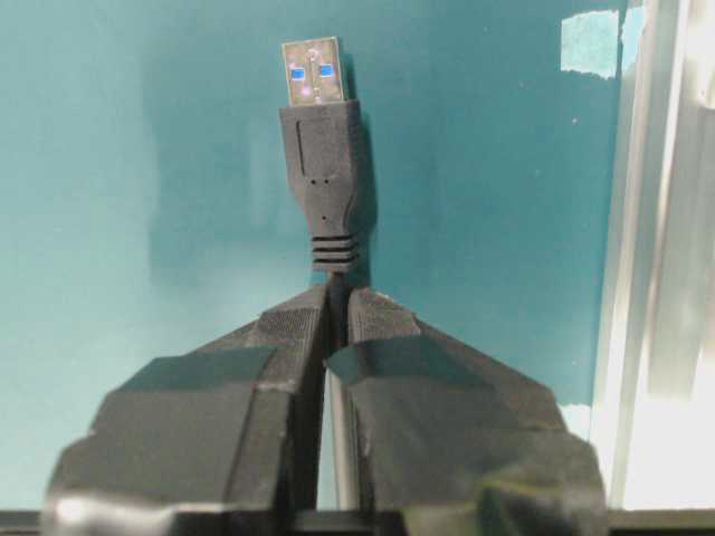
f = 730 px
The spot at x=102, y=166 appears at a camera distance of 15.8cm.
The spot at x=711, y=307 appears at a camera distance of 14.1cm.
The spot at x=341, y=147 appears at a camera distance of 13.6cm.
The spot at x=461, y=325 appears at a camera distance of 17.0cm.
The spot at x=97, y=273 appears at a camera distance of 16.7cm.
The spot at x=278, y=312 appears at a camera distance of 13.1cm.
